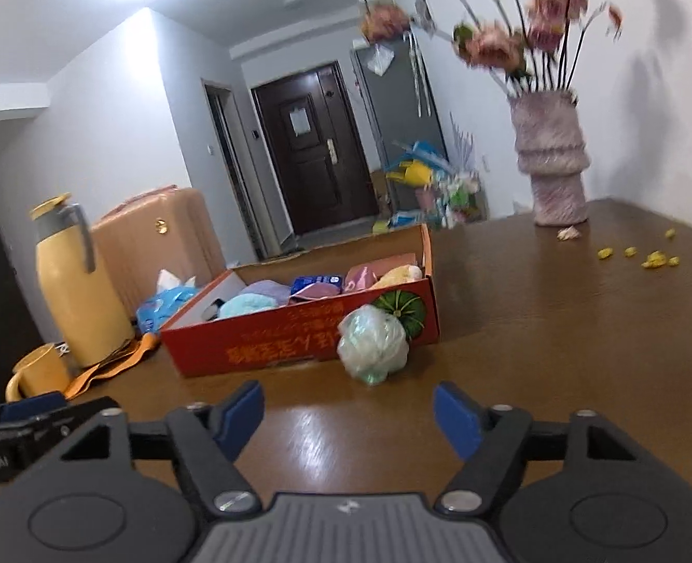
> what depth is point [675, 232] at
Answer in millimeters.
432 mm
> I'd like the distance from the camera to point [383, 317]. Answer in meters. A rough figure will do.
0.35 m
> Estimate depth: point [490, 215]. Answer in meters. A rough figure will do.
2.04 m
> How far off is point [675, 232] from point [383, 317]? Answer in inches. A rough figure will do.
20 in
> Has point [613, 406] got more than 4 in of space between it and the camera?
yes
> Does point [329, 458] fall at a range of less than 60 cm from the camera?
yes
